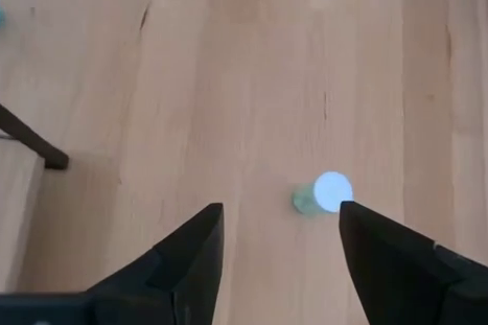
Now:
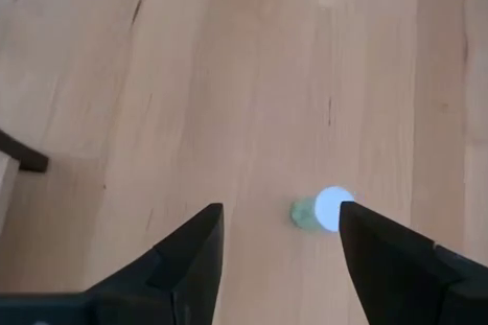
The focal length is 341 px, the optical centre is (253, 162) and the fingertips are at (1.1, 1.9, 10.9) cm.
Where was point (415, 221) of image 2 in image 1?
[407, 204]
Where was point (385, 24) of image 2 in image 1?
[373, 24]
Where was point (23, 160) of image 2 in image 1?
[48, 158]
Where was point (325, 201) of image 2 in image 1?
[322, 185]
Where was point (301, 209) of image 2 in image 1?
[302, 196]
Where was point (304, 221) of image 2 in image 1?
[305, 207]
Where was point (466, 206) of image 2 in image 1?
[454, 188]
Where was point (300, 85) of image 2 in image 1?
[296, 83]
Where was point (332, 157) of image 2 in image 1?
[329, 147]
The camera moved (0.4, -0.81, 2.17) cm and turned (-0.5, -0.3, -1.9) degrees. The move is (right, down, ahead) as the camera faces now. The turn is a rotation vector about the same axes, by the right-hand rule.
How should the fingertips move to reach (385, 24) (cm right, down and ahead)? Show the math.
Same point in image 1: (373, 24)
Lens distortion: small
Without the rotation = (373, 24) rotated by (0.5, 0.3, 1.9) degrees = (380, 24)
Parallax in x = 380 - 385 = -5 px, too small to triangulate
Depth by eye ≈ 30.2 cm
Right of the camera ≈ 11.7 cm
Down from the camera ≈ -12.4 cm
From the fingertips = (right, down, depth) - fingertips = (11.7, -12.4, 30.2) - (1.1, 1.9, 10.9) = (10.6, -14.3, 19.3) cm
Between the fingers? no
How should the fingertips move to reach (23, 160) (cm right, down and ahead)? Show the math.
Same point in image 1: (48, 158)
Lens distortion: small
Without the rotation = (48, 158) rotated by (0.5, 0.3, 1.9) degrees = (51, 148)
Parallax in x = 51 - 23 = 28 px
Pixels from centre = 51 - 253 = -202 px
Depth = (focal length · move right - pixels from centre · move ahead) / parallax = (341 · 0.4 - (-202) · 2.17) / 28 = (136.4 - (-438.34)) / 28 = 574.74 / 28 = 20.5 cm
Right of the camera ≈ -14.0 cm
Down from the camera ≈ -0.1 cm
From the fingertips = (right, down, depth) - fingertips = (-14.0, -0.1, 20.5) - (1.1, 1.9, 10.9) = (-15.1, -2.0, 9.6) cm
Between the fingers? no
